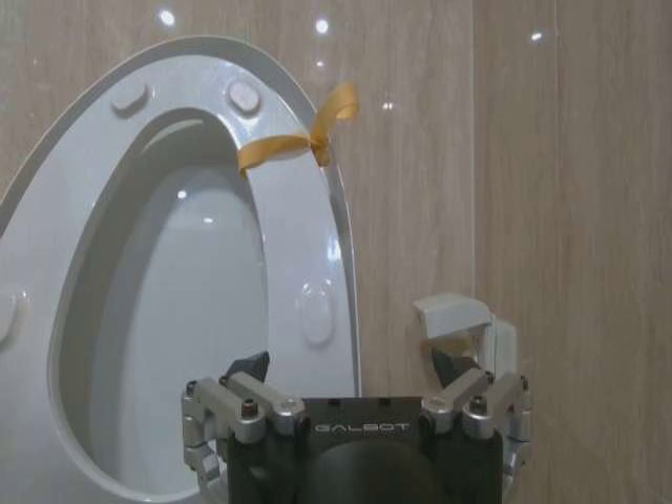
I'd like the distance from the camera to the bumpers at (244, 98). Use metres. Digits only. 0.385
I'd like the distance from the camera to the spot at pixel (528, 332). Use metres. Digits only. 0.538
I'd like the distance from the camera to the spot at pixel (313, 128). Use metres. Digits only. 0.377
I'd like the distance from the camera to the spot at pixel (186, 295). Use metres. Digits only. 0.407
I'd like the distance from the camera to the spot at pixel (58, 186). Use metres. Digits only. 0.356
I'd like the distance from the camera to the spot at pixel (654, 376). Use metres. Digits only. 0.335
